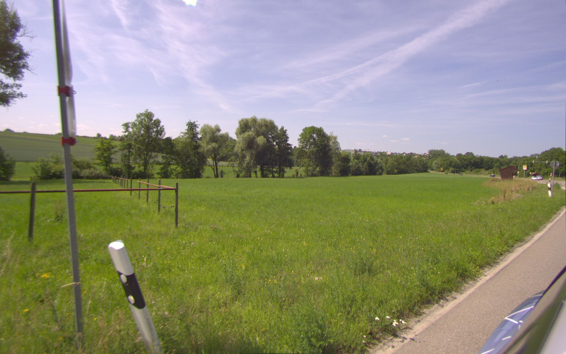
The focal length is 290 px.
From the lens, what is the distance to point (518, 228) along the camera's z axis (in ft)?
24.7

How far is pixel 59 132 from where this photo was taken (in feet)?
7.33

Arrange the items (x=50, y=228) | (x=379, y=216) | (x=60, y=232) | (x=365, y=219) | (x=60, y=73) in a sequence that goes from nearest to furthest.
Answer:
(x=60, y=73) < (x=60, y=232) < (x=50, y=228) < (x=365, y=219) < (x=379, y=216)

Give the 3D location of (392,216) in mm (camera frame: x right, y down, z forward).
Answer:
(3987, 1439, 10328)

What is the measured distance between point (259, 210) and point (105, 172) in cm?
6799

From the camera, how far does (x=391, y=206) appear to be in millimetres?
15274

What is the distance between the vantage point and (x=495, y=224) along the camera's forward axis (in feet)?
27.5

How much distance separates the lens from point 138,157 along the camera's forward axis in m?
70.1

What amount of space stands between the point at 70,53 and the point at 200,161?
79828 millimetres

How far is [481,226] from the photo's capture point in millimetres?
7238

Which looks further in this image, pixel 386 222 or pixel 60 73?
pixel 386 222

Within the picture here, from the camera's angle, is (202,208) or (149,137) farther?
(149,137)

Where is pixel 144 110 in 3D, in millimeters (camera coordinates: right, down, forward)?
(-33619, -15235, 73313)

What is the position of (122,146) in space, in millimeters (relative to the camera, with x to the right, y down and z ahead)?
(-37499, -6346, 69971)

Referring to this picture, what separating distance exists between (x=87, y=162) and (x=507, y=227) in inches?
3093

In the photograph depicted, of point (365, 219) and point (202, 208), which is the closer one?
point (365, 219)

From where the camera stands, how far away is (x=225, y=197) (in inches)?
752

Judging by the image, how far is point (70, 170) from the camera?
6246 cm

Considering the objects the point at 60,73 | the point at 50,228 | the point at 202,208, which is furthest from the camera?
the point at 202,208

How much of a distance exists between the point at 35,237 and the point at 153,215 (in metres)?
3.85

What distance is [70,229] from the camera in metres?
7.20

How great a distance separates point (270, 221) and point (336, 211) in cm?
417

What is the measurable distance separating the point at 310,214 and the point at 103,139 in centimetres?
7079
